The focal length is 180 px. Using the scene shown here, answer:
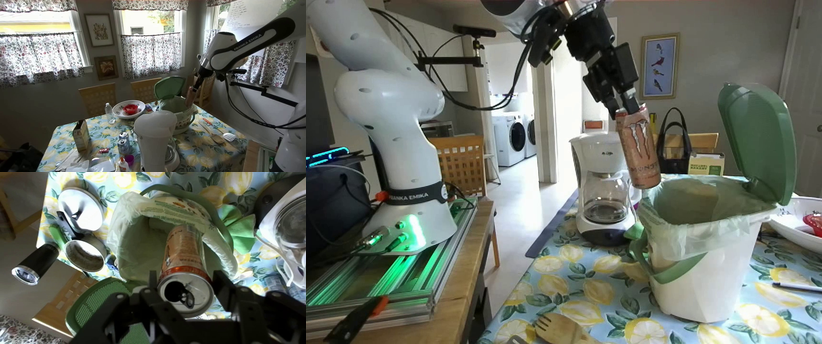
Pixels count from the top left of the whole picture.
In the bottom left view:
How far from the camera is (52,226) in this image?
0.674m

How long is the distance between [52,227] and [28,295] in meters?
1.072

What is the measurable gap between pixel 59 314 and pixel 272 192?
1035 millimetres

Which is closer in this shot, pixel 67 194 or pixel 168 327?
pixel 168 327

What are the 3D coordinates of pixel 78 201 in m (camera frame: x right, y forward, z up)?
(-0.245, 0.564, 0.186)

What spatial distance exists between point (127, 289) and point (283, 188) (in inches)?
17.41

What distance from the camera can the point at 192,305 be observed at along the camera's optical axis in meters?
0.161

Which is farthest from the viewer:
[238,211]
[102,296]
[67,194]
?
[67,194]

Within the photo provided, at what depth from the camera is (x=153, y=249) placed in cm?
48.7

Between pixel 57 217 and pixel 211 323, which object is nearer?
pixel 211 323

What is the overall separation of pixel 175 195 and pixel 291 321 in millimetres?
374

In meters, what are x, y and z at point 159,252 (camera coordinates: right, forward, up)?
(0.014, 0.480, 0.018)

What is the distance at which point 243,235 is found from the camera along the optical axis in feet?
1.611

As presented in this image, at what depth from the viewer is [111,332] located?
93mm

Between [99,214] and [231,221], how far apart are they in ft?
1.358

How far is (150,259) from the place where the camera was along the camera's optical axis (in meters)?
0.457

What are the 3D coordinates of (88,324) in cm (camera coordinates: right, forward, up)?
(-3.4, 9.1, -3.4)

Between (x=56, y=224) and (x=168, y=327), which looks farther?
(x=56, y=224)

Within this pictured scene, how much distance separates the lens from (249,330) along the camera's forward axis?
0.077m

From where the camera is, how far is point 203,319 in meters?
0.097

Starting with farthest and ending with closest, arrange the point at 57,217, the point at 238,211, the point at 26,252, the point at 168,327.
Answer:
the point at 26,252 → the point at 57,217 → the point at 238,211 → the point at 168,327

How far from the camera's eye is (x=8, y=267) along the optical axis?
4.783 ft

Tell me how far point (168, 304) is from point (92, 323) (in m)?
0.042
